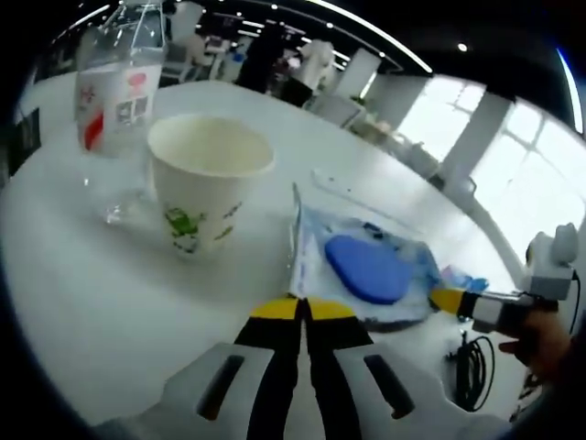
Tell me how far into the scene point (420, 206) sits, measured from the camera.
0.462 meters
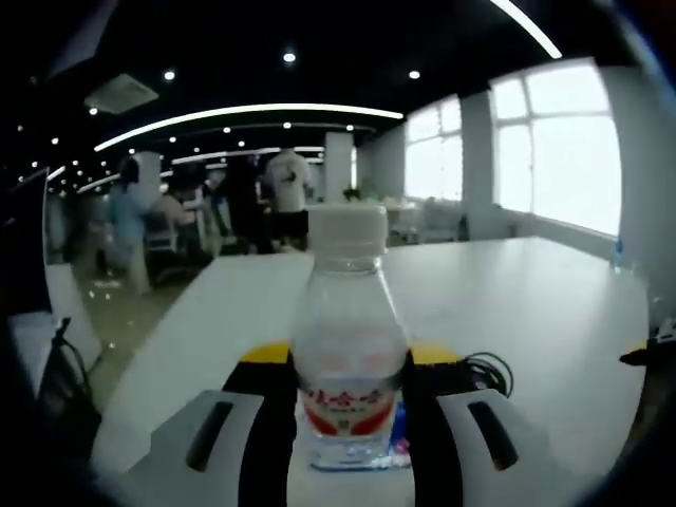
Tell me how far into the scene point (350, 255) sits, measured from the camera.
0.079 meters
